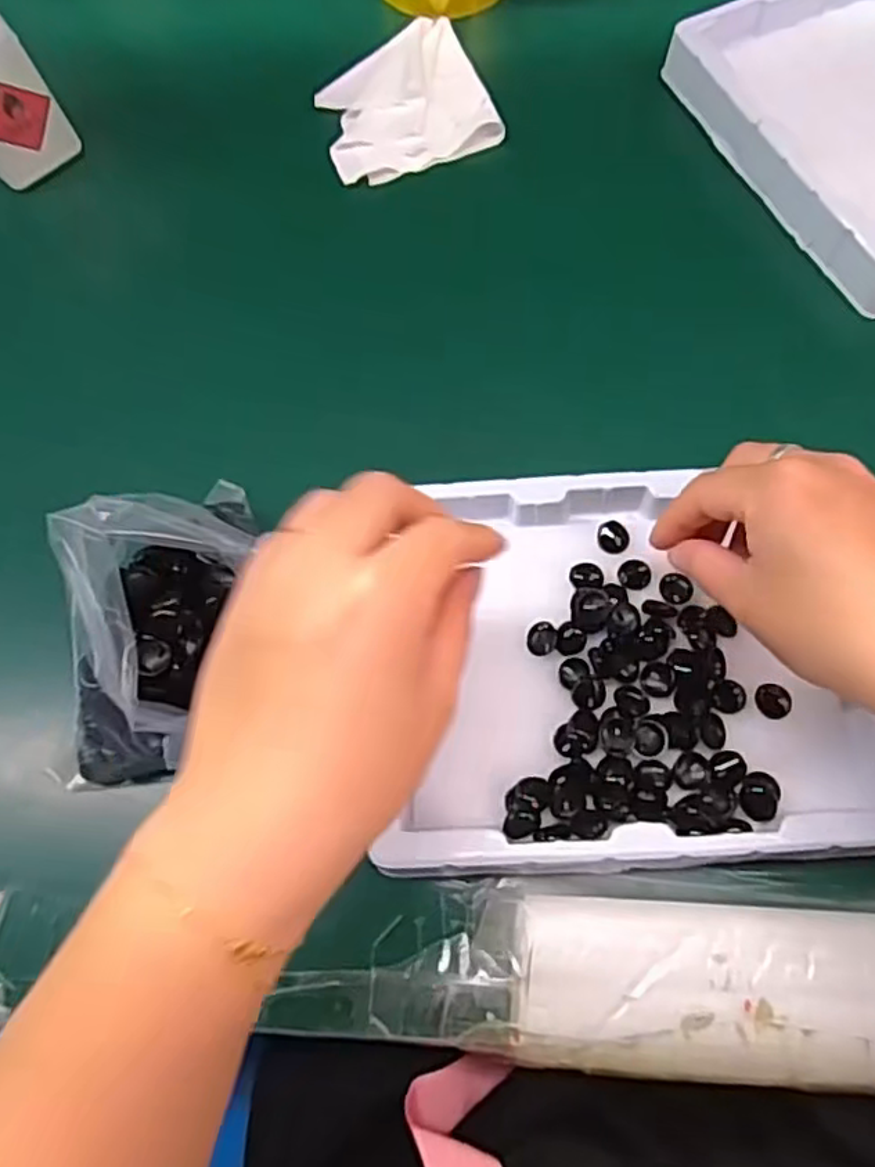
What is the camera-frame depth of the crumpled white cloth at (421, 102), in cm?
50.8
